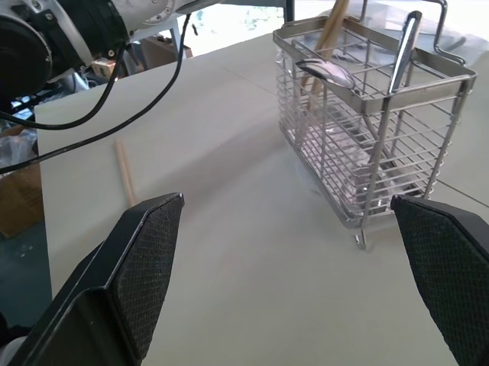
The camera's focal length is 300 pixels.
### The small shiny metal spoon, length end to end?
4.0 centimeters

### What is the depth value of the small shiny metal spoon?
21.1 centimeters

